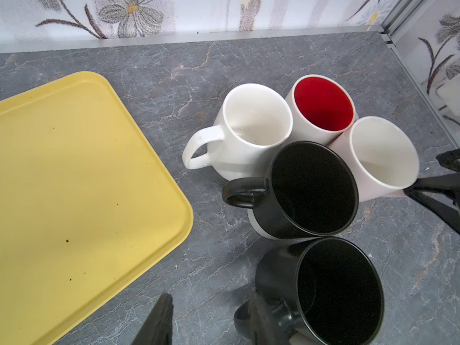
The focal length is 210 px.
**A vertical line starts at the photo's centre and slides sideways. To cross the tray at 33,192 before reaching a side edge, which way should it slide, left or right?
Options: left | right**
left

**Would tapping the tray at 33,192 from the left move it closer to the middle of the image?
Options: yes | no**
yes

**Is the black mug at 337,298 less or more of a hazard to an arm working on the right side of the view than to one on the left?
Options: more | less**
more

